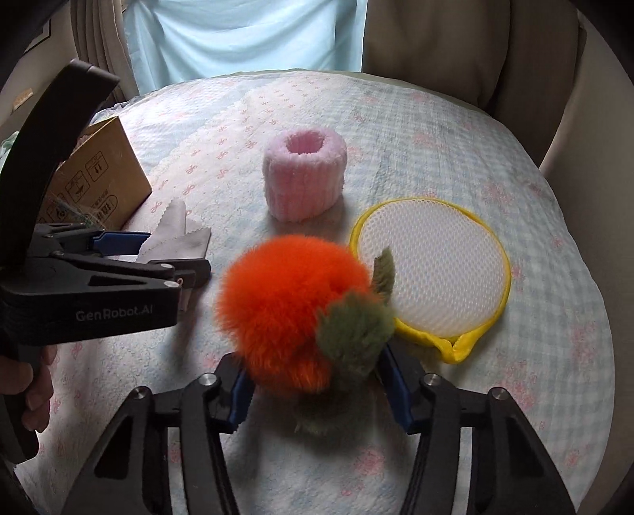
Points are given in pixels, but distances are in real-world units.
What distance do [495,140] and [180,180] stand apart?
1.494 ft

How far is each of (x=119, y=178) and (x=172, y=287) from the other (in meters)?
0.178

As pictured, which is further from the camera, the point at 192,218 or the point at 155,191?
the point at 155,191

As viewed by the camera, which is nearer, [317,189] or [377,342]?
[377,342]

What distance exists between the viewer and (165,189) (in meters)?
0.209

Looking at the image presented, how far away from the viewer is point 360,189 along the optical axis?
0.622 ft

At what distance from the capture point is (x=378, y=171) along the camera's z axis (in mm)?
204

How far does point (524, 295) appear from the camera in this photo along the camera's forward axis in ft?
0.429

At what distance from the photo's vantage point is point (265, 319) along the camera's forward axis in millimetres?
80

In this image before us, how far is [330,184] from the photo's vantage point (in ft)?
0.500

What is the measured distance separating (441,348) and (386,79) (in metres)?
0.626

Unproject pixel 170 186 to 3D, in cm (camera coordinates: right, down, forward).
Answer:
(-15.5, -9.0, 21.0)

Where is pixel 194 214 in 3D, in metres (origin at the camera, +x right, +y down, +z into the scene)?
(-0.104, -0.048, 0.183)

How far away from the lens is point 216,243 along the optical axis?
6.49 inches

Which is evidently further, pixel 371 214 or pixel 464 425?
pixel 371 214

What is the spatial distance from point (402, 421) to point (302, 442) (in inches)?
2.12

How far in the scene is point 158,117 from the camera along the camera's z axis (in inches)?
14.18
